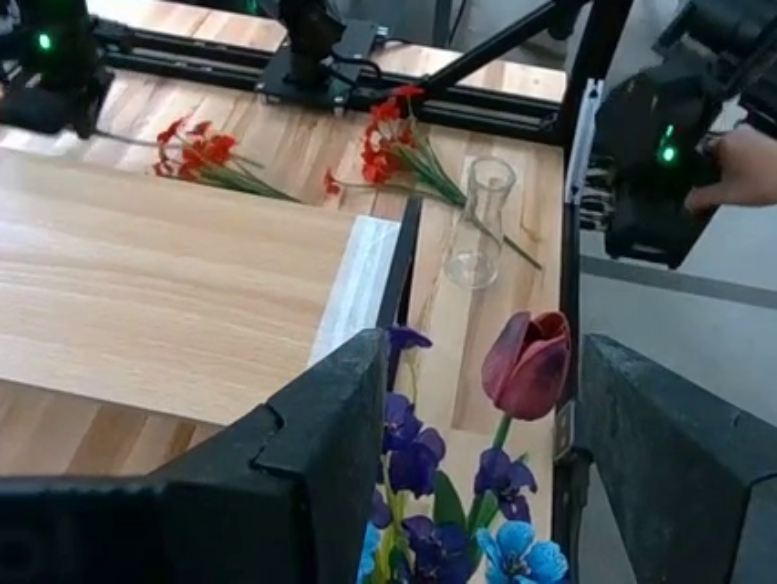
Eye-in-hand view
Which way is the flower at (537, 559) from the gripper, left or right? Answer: Right, I think.
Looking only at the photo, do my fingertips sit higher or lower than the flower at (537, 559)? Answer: The fingertips are higher in the photo.
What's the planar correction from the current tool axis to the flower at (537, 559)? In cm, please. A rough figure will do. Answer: The gripper should go 3 centimeters right and 12 centimeters down.
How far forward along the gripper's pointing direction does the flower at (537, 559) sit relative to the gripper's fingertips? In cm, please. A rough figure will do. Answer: 6 centimeters forward.
